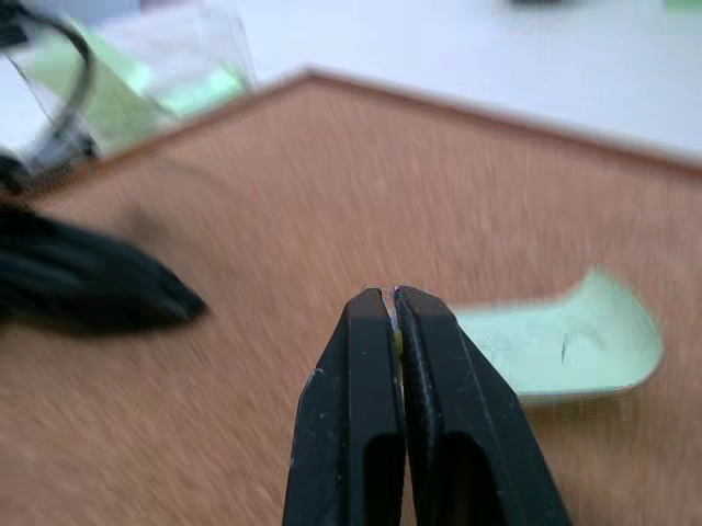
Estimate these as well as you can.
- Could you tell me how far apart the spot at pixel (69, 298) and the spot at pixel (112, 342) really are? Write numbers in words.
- Twenty-one millimetres
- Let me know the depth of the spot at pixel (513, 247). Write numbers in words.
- One hundred sixty-eight millimetres
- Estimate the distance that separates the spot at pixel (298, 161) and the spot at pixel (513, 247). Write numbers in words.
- One hundred twenty-four millimetres
